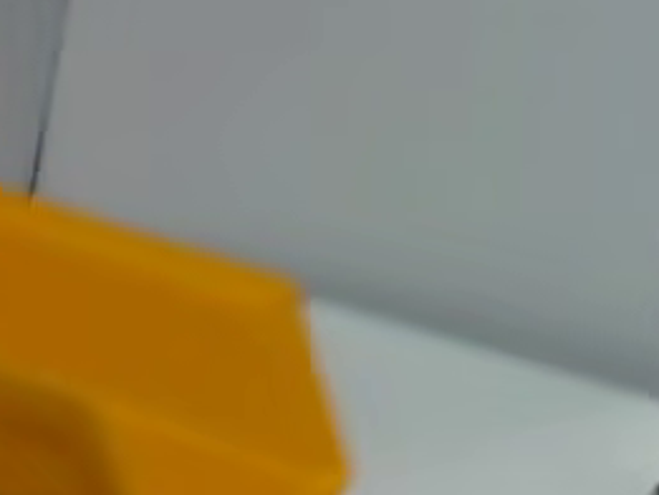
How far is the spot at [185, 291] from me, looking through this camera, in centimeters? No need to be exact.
about 51 cm
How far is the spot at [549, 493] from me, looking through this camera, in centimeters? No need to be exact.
about 69 cm
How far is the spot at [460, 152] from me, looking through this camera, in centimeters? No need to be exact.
about 88 cm
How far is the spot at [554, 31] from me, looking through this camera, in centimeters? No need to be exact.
about 85 cm
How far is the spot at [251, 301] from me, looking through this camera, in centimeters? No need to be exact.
about 50 cm
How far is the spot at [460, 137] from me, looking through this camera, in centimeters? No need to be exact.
about 88 cm
